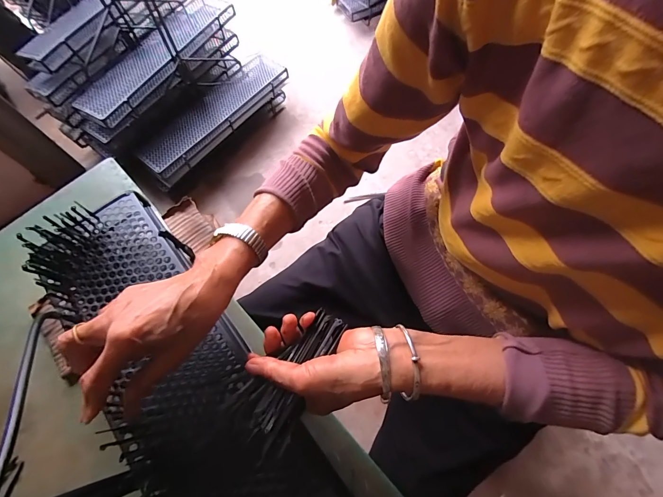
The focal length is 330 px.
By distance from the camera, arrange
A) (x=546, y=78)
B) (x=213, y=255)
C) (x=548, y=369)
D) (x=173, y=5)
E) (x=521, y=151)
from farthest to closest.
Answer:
1. (x=173, y=5)
2. (x=213, y=255)
3. (x=548, y=369)
4. (x=521, y=151)
5. (x=546, y=78)

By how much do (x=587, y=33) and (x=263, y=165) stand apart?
3.992ft

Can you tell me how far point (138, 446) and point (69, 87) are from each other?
127.3 cm

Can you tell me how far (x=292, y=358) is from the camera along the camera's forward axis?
0.311m

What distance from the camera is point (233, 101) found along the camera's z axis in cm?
129.8

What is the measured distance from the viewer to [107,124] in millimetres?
1000

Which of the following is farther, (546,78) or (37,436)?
(37,436)

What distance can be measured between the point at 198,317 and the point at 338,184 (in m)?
0.220

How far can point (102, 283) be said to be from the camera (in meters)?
0.399

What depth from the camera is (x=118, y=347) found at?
25.6 cm

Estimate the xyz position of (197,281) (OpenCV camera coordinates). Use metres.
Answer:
(-0.116, 0.029, 0.291)

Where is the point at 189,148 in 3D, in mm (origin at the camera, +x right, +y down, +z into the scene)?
(-474, -335, 1117)

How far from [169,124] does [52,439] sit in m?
1.068

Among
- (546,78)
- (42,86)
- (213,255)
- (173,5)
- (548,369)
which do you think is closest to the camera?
(546,78)

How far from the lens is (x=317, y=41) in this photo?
1.751 metres

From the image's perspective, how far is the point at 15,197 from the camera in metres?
1.231

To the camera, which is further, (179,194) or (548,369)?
(179,194)

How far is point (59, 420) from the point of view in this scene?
41.3 centimetres

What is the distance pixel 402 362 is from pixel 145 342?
0.665 feet

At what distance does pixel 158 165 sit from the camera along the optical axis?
42.69 inches

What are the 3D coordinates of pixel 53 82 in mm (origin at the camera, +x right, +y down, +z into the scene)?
(-901, -540, 1084)

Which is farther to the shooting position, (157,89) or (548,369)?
(157,89)

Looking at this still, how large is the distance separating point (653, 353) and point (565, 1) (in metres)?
0.237
